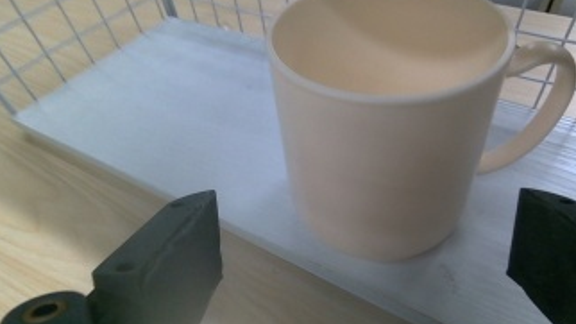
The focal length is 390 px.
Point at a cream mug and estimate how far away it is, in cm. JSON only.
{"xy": [394, 52], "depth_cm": 16.8}
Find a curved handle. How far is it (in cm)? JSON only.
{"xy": [537, 54], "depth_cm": 13.7}
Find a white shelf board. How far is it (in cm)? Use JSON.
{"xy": [165, 113], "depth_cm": 25.5}
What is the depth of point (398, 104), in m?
0.108
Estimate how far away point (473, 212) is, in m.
0.191
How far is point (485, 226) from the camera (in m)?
0.185
